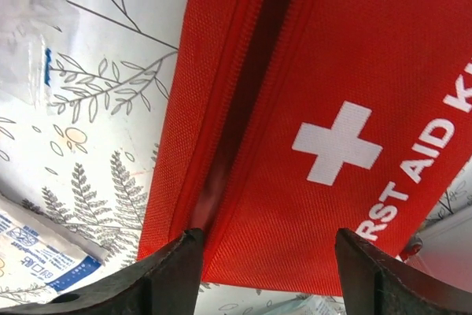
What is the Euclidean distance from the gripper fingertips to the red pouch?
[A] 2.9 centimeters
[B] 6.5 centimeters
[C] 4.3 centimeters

B

